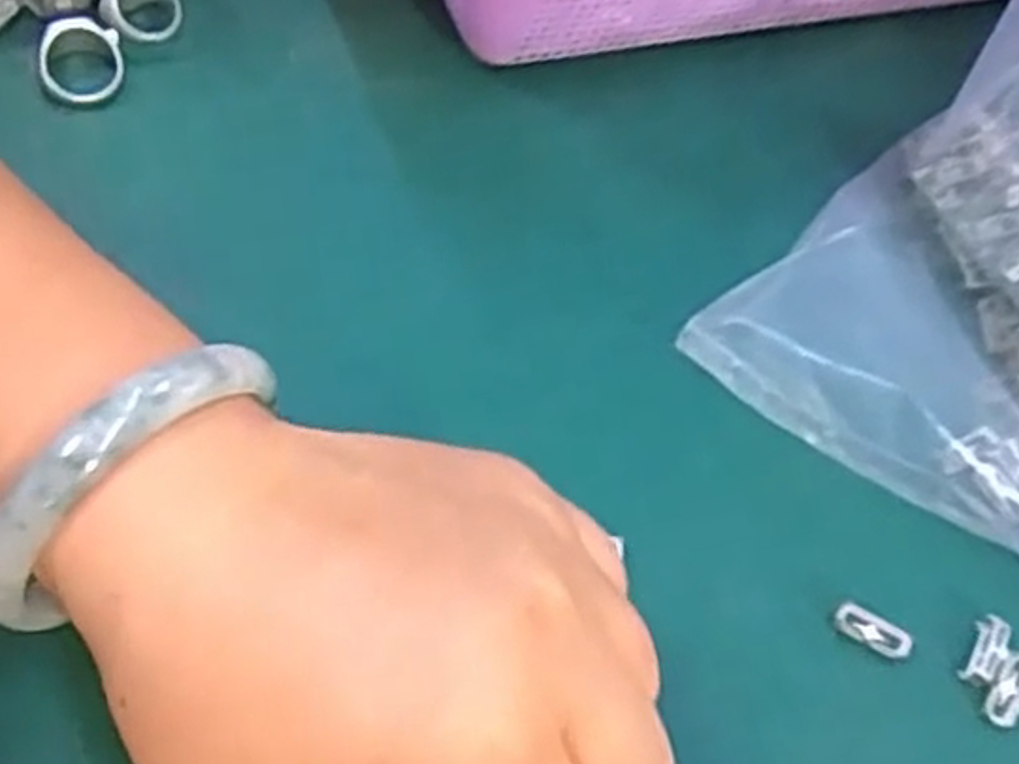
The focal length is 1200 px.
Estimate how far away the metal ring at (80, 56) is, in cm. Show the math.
Endpoints: (80, 14), (80, 110)
Actual span ≈ 2.7 cm
Apparent span = 110 − 14 = 96 px
Depth = focal length × actual span ÷ apparent span = 1200 × 2.7 ÷ 96 = 33.8 cm
